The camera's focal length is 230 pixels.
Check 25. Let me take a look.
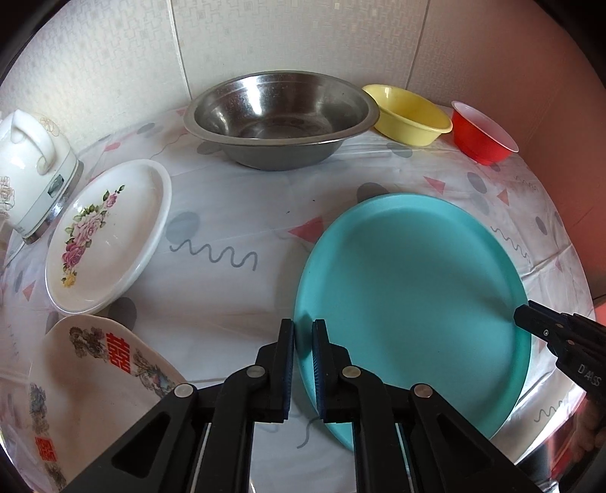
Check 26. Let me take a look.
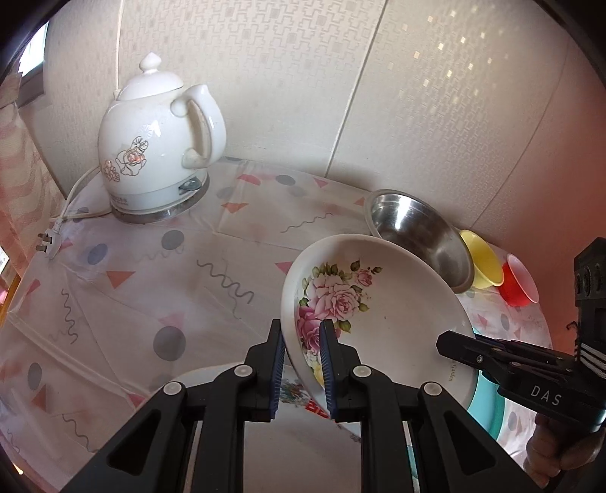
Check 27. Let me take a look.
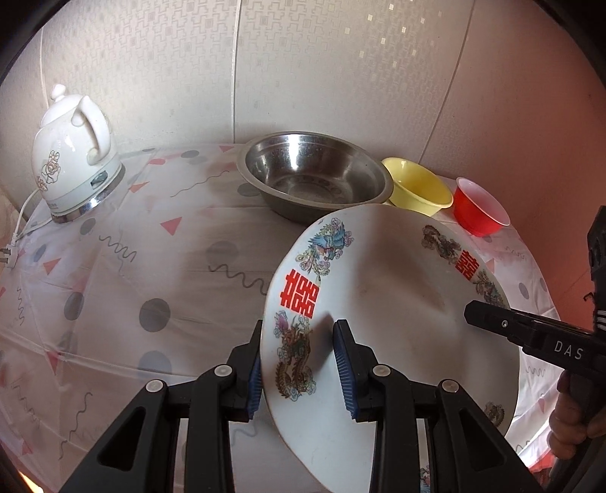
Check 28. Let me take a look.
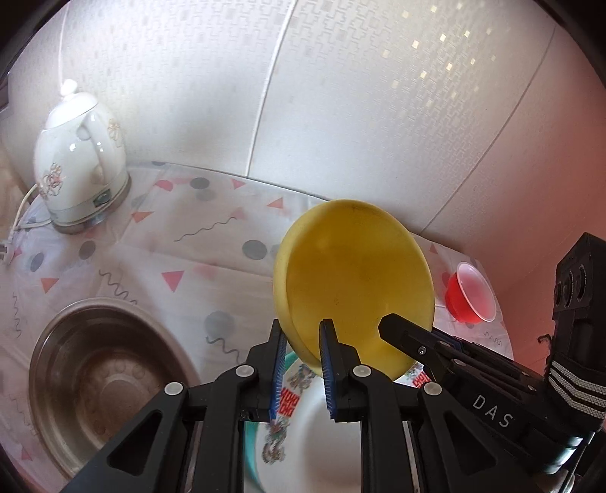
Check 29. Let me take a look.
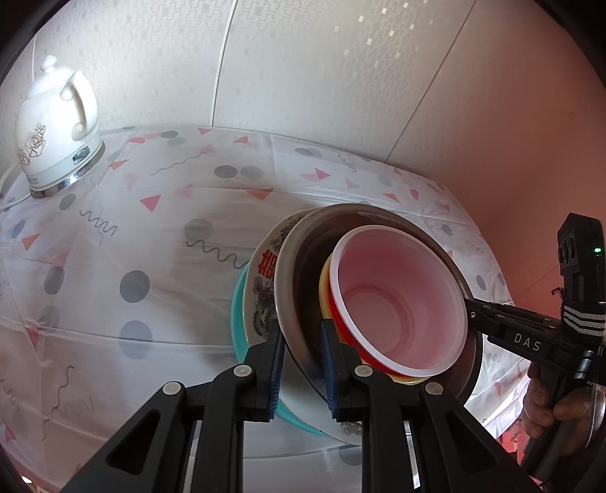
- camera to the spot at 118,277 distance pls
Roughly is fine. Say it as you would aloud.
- Sixteen centimetres
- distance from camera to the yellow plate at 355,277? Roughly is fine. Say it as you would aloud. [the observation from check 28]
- Eighteen centimetres
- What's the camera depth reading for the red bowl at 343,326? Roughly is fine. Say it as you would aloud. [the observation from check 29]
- Twelve centimetres
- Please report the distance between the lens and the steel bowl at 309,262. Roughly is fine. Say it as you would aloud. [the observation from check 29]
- Fifteen centimetres
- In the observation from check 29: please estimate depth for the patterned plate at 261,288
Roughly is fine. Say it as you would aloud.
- Fifteen centimetres
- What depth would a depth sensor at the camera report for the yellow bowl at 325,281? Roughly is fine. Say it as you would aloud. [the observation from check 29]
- Fourteen centimetres
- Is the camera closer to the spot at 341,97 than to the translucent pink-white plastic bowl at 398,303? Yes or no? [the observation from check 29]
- No
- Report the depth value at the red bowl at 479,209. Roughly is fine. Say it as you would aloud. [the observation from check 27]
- Twenty-five centimetres
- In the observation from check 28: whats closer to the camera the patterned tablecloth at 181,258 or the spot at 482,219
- The patterned tablecloth at 181,258
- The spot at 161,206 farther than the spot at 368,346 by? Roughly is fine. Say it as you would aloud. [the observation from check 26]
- Nine centimetres
